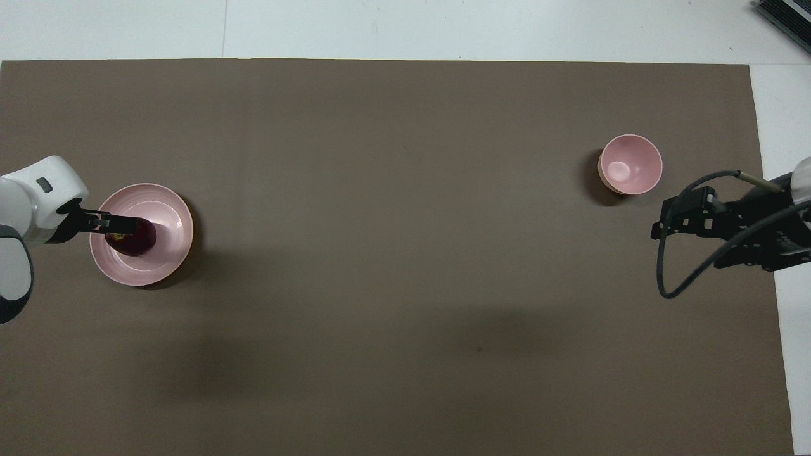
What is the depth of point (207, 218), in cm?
86.8
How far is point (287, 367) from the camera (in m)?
0.843
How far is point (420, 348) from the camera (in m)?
0.849
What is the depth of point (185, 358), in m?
0.828
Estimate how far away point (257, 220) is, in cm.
88.3
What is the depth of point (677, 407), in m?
0.839
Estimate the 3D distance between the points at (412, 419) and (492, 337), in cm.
22.0
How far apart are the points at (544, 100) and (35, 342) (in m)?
1.124
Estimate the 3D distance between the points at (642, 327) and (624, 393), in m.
0.133
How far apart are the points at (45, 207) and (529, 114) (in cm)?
84.0
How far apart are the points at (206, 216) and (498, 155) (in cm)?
60.5
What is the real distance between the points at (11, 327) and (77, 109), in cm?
45.6
